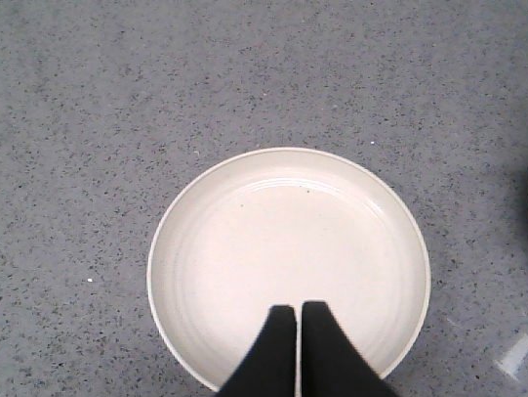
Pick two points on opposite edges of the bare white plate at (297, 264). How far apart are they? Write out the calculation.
Physical size ≈ 19.3 cm
Opposite edges: (147, 276), (427, 255)
Size in pixels = sqrt((427 - 147)^2 + (276 - 255)^2) = 281 px
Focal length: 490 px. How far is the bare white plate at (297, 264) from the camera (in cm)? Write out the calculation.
Depth = focal length * physical size / size in pixels = 490 * 19.3 / 281 = 33.7 cm
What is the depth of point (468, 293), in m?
0.360
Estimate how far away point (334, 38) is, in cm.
49.6
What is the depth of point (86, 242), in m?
0.370
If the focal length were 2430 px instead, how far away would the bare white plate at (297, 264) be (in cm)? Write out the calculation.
Depth = focal length * physical size / size in pixels = 2430 * 19.3 / 281 = 166.9 cm
